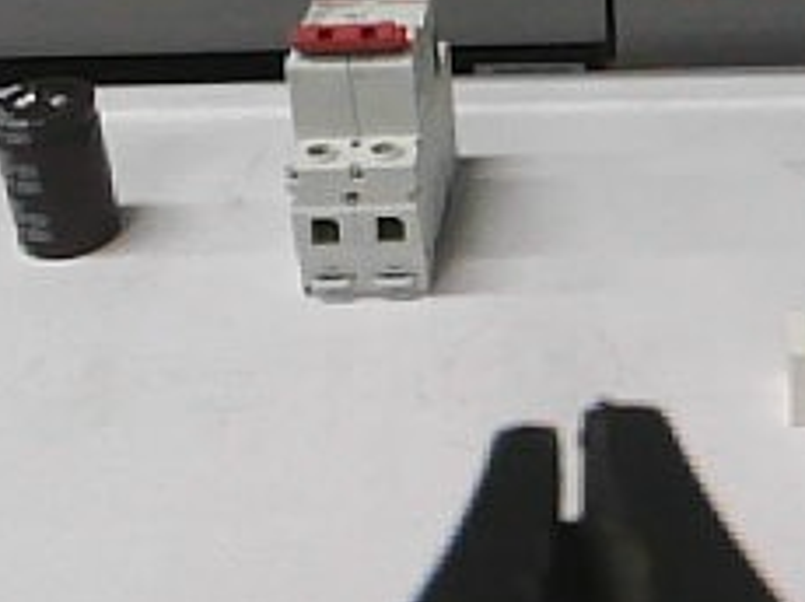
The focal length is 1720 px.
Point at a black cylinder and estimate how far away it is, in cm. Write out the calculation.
Pixel: (43, 120)
Edges: (35, 80), (75, 254)
Apparent size = √((75 - 35)² + (254 - 80)²) = 179 px
Real size ≈ 5.2 cm
Depth = focal length · real size / apparent size = 1720 · 5.2 / 179 = 50.0 cm
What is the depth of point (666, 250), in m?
0.491
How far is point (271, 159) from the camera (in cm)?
55.1
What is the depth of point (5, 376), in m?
0.453
